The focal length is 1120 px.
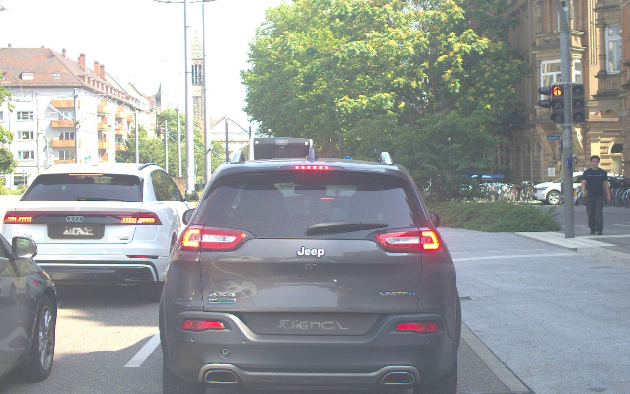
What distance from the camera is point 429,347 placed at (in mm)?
6284

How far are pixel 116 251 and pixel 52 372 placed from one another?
4356mm

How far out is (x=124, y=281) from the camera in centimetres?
1257

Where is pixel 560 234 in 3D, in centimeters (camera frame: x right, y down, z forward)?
(547, 92, 2484)

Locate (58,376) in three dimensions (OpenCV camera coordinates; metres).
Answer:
(-1.93, 1.38, 8.55)

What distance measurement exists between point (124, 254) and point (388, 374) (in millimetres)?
6687

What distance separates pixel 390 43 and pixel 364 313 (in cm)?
5698

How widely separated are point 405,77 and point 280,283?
195 ft

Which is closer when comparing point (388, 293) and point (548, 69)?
point (388, 293)

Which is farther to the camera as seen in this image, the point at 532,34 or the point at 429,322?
the point at 532,34

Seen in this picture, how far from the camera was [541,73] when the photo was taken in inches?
2581

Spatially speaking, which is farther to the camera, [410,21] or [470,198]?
[410,21]

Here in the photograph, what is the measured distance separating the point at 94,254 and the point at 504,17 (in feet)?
195

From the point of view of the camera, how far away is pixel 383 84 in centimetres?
6470

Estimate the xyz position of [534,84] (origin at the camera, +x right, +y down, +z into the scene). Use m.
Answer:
(13.58, -6.63, 69.01)

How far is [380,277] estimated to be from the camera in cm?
635

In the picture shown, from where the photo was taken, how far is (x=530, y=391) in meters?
8.10

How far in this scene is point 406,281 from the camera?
20.8ft

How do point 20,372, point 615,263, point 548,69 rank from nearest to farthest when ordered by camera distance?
point 20,372 < point 615,263 < point 548,69

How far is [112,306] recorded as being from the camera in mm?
13034

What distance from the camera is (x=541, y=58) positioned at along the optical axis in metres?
64.8

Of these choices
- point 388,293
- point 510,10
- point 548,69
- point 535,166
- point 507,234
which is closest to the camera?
point 388,293

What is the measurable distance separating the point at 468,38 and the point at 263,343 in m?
58.4
